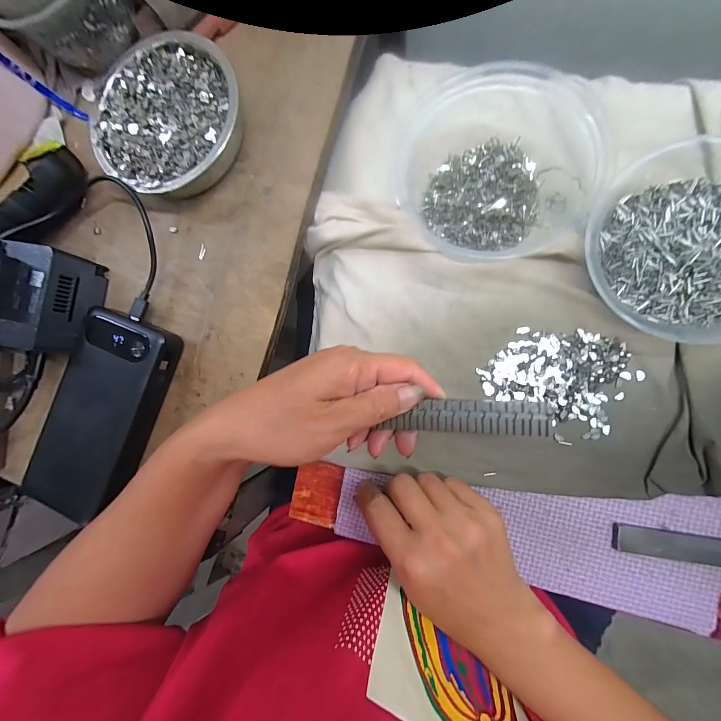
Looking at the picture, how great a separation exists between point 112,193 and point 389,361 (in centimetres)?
29.1

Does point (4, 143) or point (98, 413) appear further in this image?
point (4, 143)

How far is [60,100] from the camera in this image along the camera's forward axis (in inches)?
10.91

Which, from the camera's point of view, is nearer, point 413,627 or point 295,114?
point 413,627

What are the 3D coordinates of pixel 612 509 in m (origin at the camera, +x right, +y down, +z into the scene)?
(0.181, 0.107, 0.229)

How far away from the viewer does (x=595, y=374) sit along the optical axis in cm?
23.0

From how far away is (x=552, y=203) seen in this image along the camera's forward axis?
0.827 feet

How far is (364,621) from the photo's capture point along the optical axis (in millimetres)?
188

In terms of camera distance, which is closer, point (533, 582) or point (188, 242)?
point (533, 582)

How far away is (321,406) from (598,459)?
0.209m

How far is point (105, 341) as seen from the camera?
23.9cm

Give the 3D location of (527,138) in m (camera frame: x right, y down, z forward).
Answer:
(0.137, -0.182, 0.262)

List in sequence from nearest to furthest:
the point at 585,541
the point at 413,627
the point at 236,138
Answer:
the point at 413,627
the point at 585,541
the point at 236,138

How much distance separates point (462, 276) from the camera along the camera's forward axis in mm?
255

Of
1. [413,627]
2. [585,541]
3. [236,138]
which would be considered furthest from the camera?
[236,138]

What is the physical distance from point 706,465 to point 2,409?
53.7 cm

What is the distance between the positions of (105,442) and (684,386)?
0.411 m

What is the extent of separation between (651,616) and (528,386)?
0.577ft

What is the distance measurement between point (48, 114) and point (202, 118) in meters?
0.164

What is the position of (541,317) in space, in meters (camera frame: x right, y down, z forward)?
(0.136, -0.033, 0.241)

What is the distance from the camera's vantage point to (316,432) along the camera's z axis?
0.513 feet

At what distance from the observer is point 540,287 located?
0.795 feet

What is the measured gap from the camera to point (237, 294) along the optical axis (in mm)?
252
